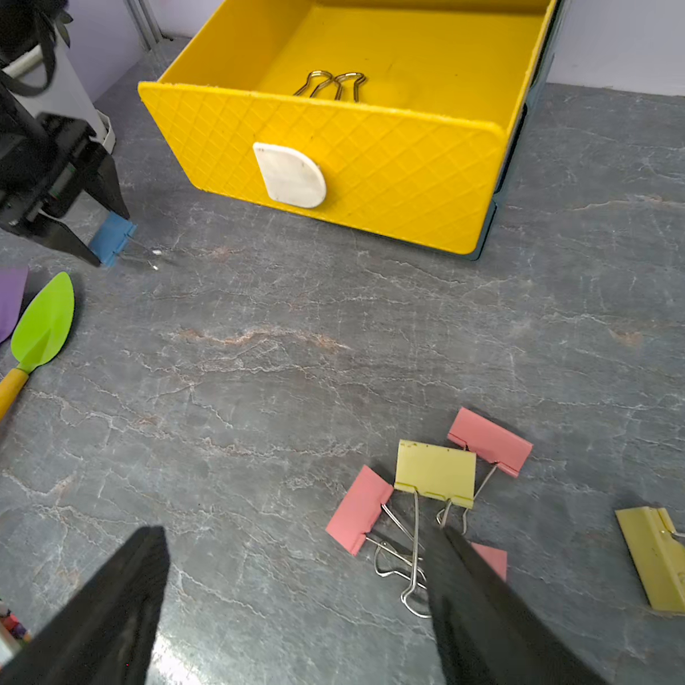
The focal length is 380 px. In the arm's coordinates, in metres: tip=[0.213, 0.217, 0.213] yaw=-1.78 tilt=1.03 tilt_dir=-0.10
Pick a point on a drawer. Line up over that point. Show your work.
Drawer: at (409, 150)
Spot straight below the gripper: (347, 577)
Error right in the image ≈ 0.048 m
Error up in the image ≈ 0.139 m
Image right, in the arm's axes = (cos(yaw), sin(yaw)) = (cos(-1.78), sin(-1.78)) = (-0.208, -0.978)
Image up, in the arm's axes = (-sin(yaw), cos(yaw)) = (0.978, -0.208)
Move = error right × image right + error up × image up = 0.048 × (-0.208, -0.978) + 0.139 × (0.978, -0.208) = (0.126, -0.076) m
New position = tip + move = (0.213, 0.217) + (0.126, -0.076) = (0.339, 0.141) m
Length of the move = √(0.126² + (-0.076)²) = 0.147 m
Lined up already (within 0.02 m)? 0.147 ≥ 0.02, so no
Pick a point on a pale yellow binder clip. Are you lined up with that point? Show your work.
Pale yellow binder clip: at (660, 555)
Spot straight below the gripper: (347, 577)
Error right in the image ≈ 0.185 m
Error up in the image ≈ 0.011 m
Image right, in the arm's axes = (cos(yaw), sin(yaw)) = (cos(-1.78), sin(-1.78)) = (-0.208, -0.978)
Image up, in the arm's axes = (-sin(yaw), cos(yaw)) = (0.978, -0.208)
Move = error right × image right + error up × image up = 0.185 × (-0.208, -0.978) + 0.011 × (0.978, -0.208) = (-0.028, -0.183) m
New position = tip + move = (0.213, 0.217) + (-0.028, -0.183) = (0.185, 0.034) m
Length of the move = √((-0.028)² + (-0.183)²) = 0.185 m
Lined up (within 0.02 m)? 0.185 ≥ 0.02, so no
